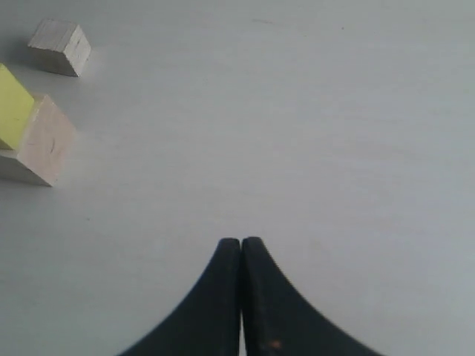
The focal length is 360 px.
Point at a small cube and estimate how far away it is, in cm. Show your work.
Pixel: (60, 46)
Edges: (54, 72), (65, 22)
Apparent size = sqrt((65 - 54)^2 + (72 - 22)^2) = 51 px
Actual size ≈ 6.7 cm
Depth = focal length * actual size / apparent size = 360 * 6.7 / 51 = 47.3 cm
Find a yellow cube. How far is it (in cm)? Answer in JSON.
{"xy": [17, 101], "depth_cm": 36.0}
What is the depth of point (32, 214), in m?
0.419
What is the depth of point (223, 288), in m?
0.085
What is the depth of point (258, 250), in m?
0.106
